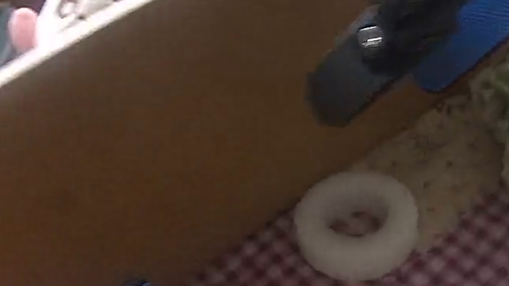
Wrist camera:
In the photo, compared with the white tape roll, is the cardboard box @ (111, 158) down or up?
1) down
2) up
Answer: 2
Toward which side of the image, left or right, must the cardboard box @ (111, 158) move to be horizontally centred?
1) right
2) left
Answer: 1
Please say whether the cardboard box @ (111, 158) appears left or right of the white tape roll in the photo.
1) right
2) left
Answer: 2
